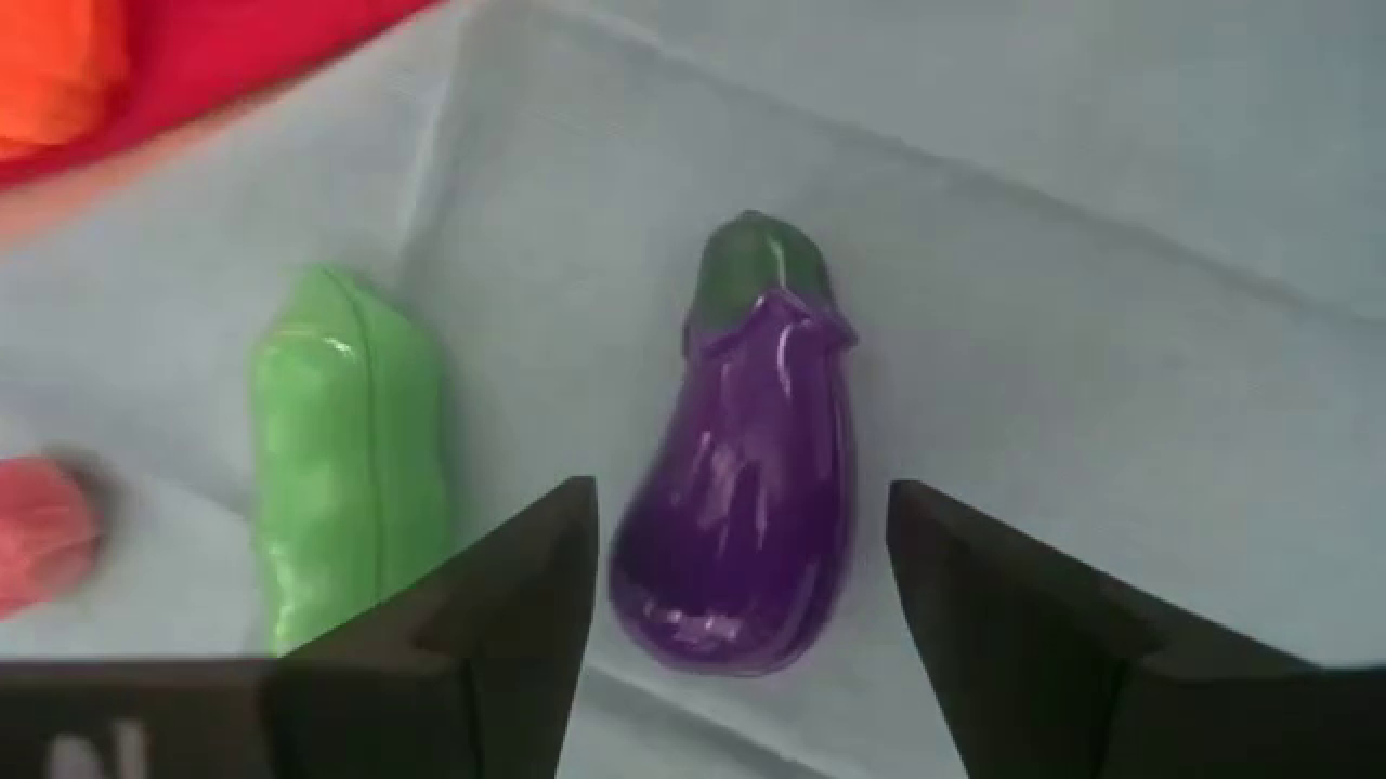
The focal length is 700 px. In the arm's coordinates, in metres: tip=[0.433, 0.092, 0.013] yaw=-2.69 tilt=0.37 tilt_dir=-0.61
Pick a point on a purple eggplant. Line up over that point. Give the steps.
Purple eggplant: pixel (737, 487)
Spot straight below the gripper: (758, 505)
Error right in the picture ≈ -0.003 m
Error up in the picture ≈ 0.004 m
Picture right, in the arm's axes = (cos(yaw), sin(yaw)) = (cos(-2.69), sin(-2.69)) = (-0.900, -0.436)
Picture up, in the arm's axes = (-sin(yaw), cos(yaw)) = (0.436, -0.900)
Move = error right × picture right + error up × picture up = -0.003 × (-0.900, -0.436) + 0.004 × (0.436, -0.900) = (0.004, -0.002) m
New position = tip + move = (0.433, 0.092) + (0.004, -0.002) = (0.437, 0.090) m
Distance to move = √(0.004² + (-0.002)²) = 0.004 m
Lined up already (within 0.02 m)? 0.004 < 0.02, so yes
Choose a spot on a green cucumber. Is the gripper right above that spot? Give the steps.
Green cucumber: pixel (347, 442)
Spot straight below the gripper: (758, 505)
Error right in the picture ≈ -0.068 m
Error up in the picture ≈ 0.009 m
Picture right, in the arm's axes = (cos(yaw), sin(yaw)) = (cos(-2.69), sin(-2.69)) = (-0.900, -0.436)
Picture up, in the arm's axes = (-sin(yaw), cos(yaw)) = (0.436, -0.900)
Move = error right × picture right + error up × picture up = -0.068 × (-0.900, -0.436) + 0.009 × (0.436, -0.900) = (0.065, 0.022) m
New position = tip + move = (0.433, 0.092) + (0.065, 0.022) = (0.498, 0.114) m
Distance to move = √(0.065² + 0.022²) = 0.069 m
Lined up (within 0.02 m)? 0.069 ≥ 0.02, so no
